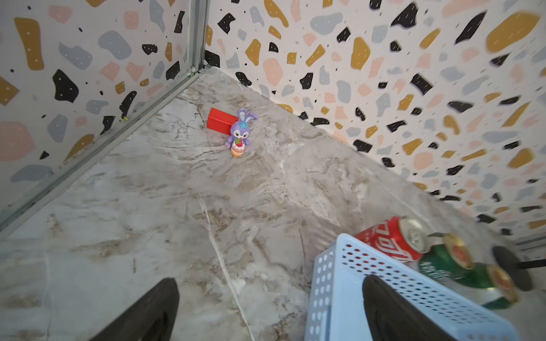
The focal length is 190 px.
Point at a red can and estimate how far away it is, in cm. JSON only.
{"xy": [399, 237], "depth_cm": 27.0}
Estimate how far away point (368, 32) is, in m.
0.384
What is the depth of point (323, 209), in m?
0.386
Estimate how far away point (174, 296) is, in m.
0.092
